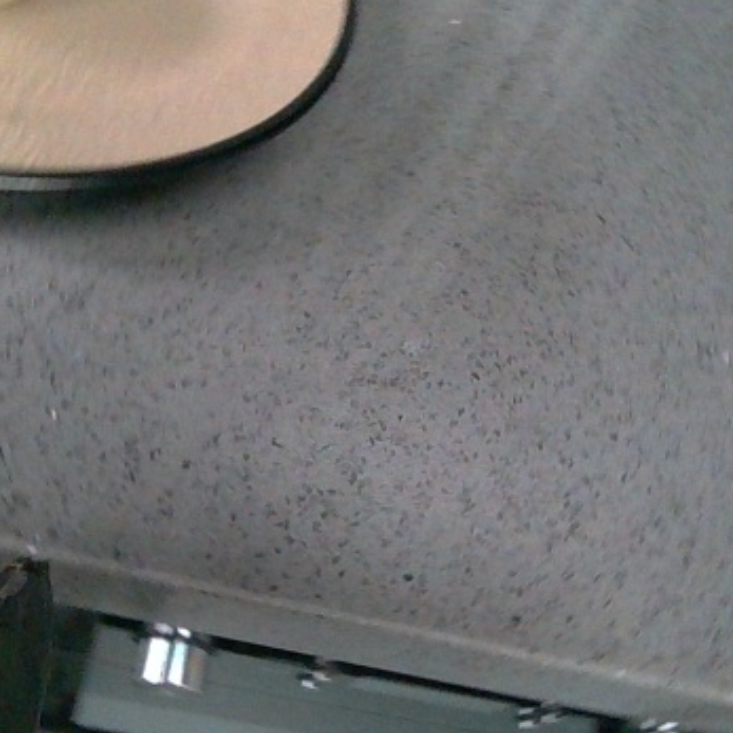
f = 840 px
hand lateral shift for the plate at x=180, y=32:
5.2 centimeters to the left
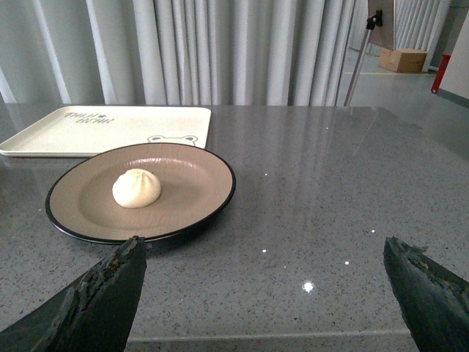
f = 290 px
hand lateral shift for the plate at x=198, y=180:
6.0 centimeters to the left
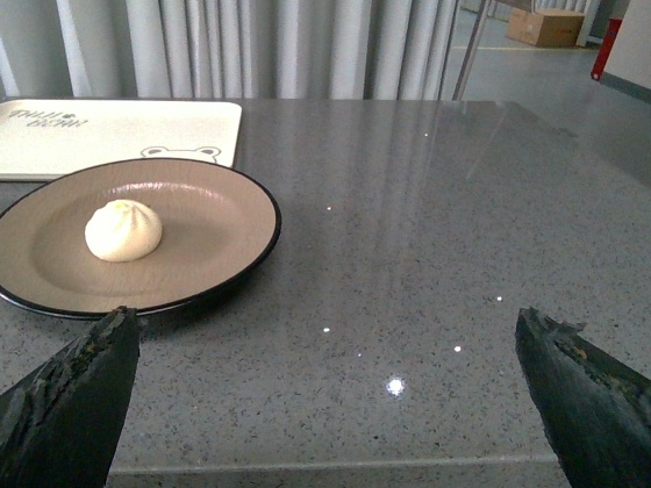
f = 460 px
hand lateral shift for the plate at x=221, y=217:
6.0 centimeters to the left
